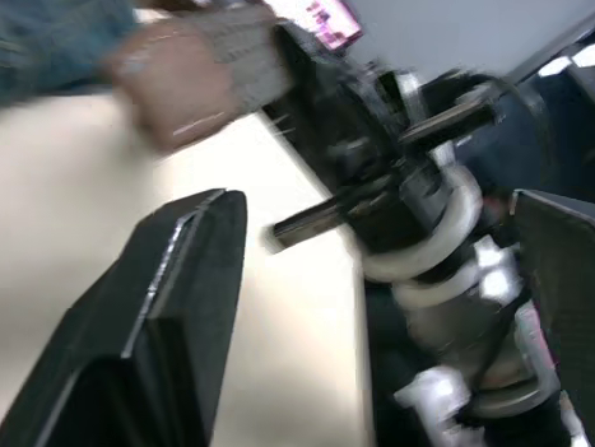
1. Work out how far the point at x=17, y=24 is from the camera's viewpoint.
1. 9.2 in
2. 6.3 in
1. 9.2 in
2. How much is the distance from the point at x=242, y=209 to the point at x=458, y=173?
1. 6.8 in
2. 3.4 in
1. 6.8 in
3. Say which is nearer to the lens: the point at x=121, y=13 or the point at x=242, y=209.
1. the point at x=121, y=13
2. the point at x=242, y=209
2. the point at x=242, y=209
